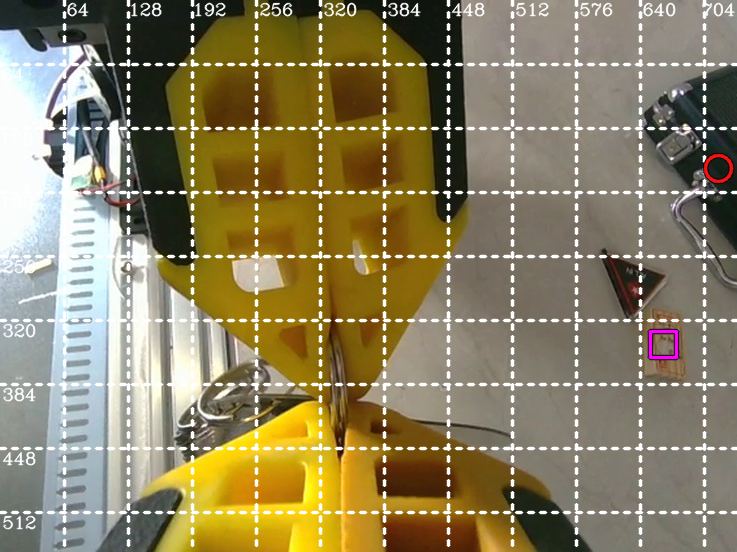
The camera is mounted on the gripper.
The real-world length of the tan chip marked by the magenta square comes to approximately 6 centimetres.
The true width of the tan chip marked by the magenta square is 3 centimetres.
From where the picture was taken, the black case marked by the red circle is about 49 centimetres away.
